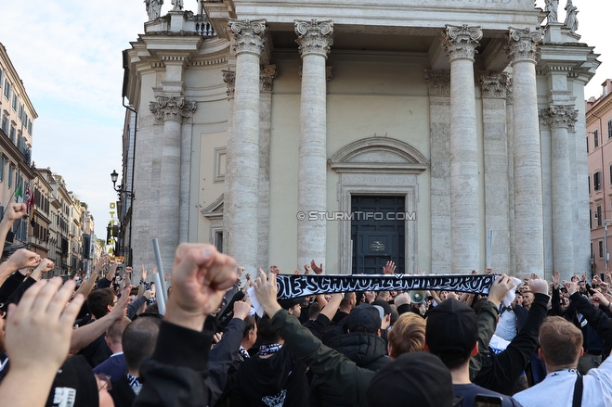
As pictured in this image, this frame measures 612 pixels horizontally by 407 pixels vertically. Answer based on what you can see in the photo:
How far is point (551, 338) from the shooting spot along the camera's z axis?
3.46m

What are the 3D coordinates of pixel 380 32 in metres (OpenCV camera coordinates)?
(2.44, -5.57, 20.23)

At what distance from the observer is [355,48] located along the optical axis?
74.2ft

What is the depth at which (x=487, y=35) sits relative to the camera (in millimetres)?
19987

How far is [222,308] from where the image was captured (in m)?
6.23

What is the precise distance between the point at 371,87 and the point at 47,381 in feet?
71.3

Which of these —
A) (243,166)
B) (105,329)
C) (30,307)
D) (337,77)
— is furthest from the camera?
(337,77)

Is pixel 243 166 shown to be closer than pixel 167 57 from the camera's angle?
Yes

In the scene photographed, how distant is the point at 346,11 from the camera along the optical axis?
64.6ft

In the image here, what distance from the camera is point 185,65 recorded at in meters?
25.3

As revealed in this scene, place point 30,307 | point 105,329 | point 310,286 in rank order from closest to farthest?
point 30,307
point 105,329
point 310,286

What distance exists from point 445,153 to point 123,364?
19.1 meters

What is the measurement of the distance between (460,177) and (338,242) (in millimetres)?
5050

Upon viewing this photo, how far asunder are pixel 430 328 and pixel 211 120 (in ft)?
73.8

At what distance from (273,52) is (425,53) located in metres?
5.57

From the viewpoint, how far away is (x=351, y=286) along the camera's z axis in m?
5.77

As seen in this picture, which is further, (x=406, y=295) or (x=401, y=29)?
(x=401, y=29)

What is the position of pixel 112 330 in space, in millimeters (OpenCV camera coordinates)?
(-1449, 962, 4811)

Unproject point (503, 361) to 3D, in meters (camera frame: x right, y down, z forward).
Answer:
(1.35, 1.07, 4.12)

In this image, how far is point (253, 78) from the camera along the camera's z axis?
773 inches

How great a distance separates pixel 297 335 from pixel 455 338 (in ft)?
3.27

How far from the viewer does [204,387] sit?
193cm

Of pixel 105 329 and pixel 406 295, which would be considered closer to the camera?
pixel 105 329
